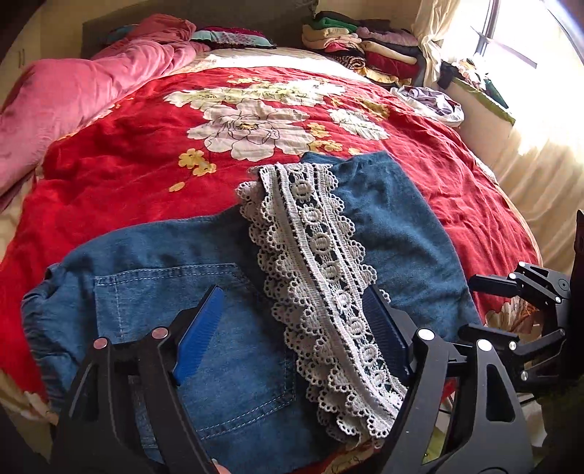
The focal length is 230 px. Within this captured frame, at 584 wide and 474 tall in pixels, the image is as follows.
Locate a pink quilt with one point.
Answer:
(73, 91)

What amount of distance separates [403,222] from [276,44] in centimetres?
200.6

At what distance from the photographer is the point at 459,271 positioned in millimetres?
168

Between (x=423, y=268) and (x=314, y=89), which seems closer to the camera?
(x=423, y=268)

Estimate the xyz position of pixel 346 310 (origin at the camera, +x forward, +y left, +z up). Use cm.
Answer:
(13.0, -3.4, -4.7)

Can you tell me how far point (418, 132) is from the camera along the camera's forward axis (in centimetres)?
35.6

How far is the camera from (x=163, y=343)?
0.065 m

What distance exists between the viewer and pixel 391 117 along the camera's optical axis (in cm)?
38.8

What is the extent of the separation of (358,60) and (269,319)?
1.762 metres

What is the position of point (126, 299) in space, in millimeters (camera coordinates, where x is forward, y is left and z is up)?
(94, 90, -36)

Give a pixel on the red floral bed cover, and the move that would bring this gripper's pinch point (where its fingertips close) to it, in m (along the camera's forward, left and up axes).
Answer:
[128, 153], offset (0.081, 0.201, 0.132)

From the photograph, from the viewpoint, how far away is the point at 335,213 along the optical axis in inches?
6.28

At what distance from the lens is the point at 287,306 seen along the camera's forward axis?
130mm

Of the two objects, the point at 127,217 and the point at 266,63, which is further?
the point at 266,63

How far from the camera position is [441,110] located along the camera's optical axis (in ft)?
3.630

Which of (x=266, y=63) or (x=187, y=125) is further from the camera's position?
(x=266, y=63)

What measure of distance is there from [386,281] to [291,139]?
194mm

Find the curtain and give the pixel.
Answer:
[529,153]

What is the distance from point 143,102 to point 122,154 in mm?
213

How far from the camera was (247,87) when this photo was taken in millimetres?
385
